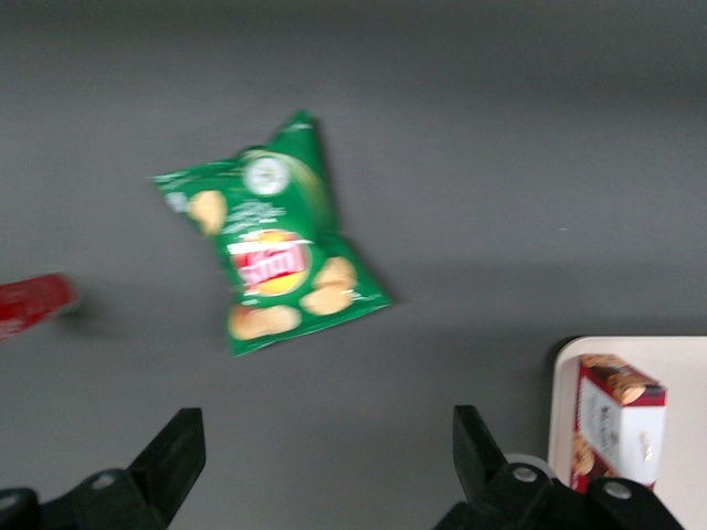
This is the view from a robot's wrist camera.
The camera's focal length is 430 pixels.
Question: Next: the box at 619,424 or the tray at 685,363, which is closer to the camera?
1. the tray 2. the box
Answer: 2. the box

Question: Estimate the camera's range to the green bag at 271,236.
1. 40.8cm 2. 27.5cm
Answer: 1. 40.8cm

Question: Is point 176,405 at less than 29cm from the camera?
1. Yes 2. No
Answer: 2. No

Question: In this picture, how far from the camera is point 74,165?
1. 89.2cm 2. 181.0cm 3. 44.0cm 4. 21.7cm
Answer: 3. 44.0cm

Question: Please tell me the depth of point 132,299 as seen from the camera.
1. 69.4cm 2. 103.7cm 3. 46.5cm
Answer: 3. 46.5cm

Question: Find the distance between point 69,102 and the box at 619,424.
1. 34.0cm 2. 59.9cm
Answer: 2. 59.9cm

